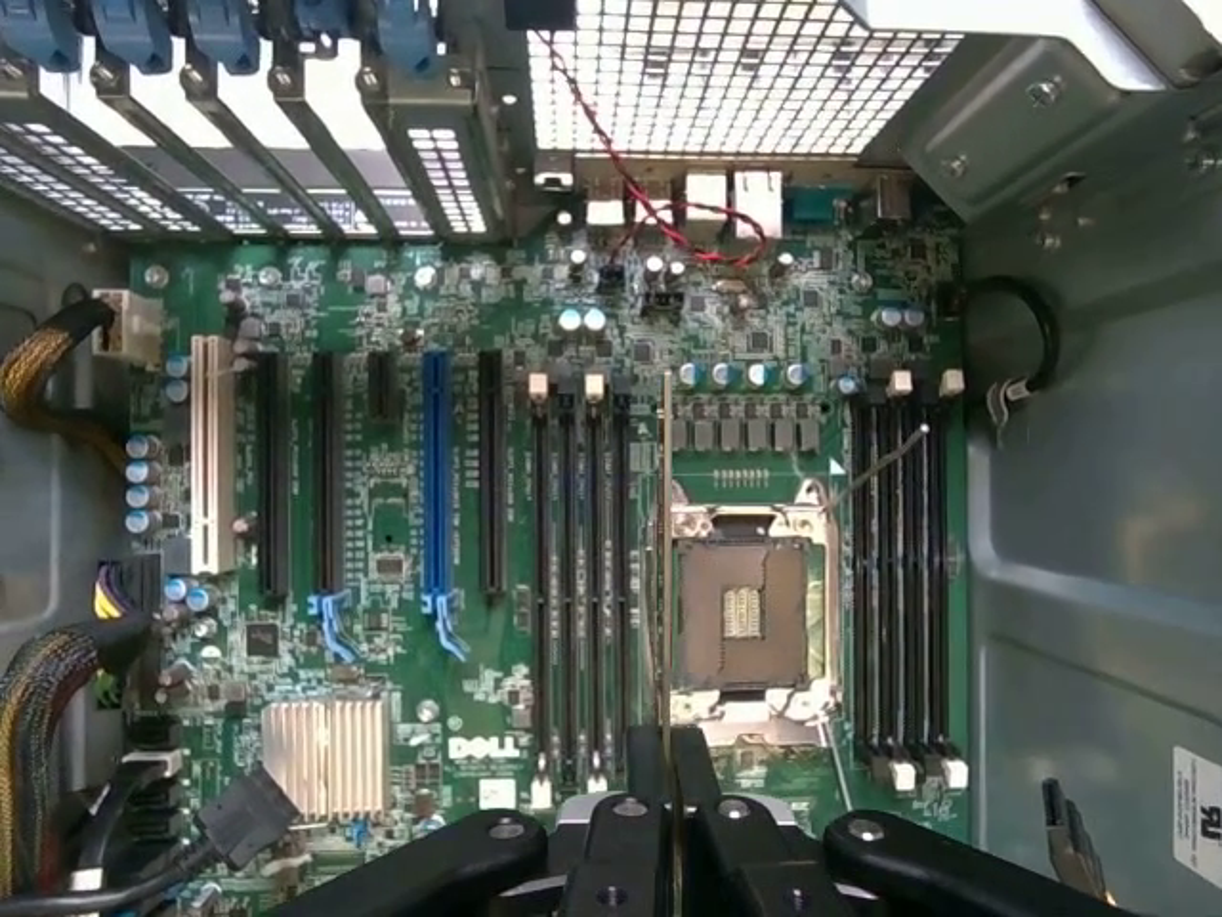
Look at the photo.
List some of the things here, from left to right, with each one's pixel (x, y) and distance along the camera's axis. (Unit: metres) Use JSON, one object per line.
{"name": "white expansion slot", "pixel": [212, 405], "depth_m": 0.270}
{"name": "black cable connector", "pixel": [252, 812], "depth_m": 0.233}
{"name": "black RAM slot", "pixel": [273, 434], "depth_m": 0.280}
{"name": "black RAM slot", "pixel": [327, 369], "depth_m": 0.282}
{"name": "silver heat sink", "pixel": [329, 757], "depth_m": 0.279}
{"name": "black RAM slot", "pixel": [382, 379], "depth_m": 0.282}
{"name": "green motherboard", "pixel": [432, 528], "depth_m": 0.281}
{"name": "blue expansion slot", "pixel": [436, 365], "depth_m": 0.283}
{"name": "black RAM slot", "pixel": [491, 419], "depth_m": 0.282}
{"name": "black RAM slot", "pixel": [541, 421], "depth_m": 0.286}
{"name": "black RAM slot", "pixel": [594, 413], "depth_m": 0.285}
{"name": "black RAM slot", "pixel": [621, 400], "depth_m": 0.281}
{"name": "black RAM slot", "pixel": [865, 719], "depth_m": 0.293}
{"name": "black RAM slot", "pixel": [886, 480], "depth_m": 0.293}
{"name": "black RAM slot", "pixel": [913, 472], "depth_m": 0.294}
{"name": "black RAM slot", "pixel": [936, 438], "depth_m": 0.296}

